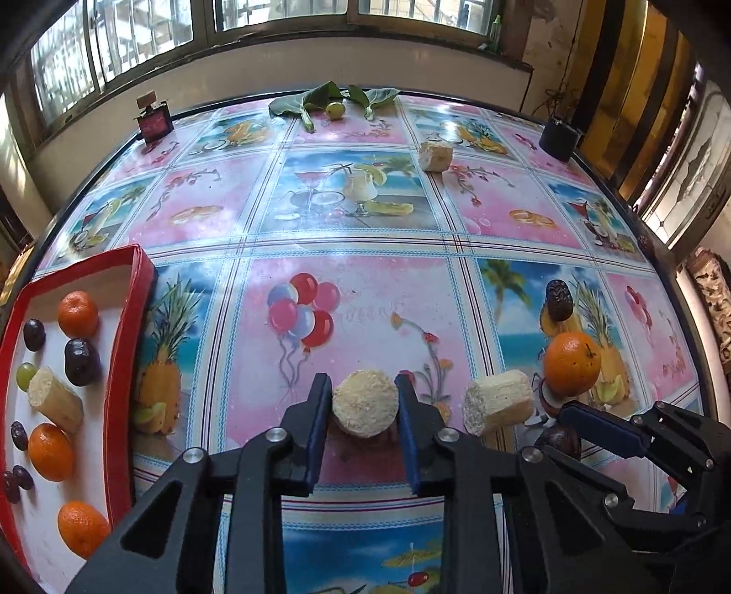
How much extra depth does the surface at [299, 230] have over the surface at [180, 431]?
70 millimetres, approximately.
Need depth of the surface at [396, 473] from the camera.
Looks like 108 millimetres.
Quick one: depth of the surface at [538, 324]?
150 millimetres or so.
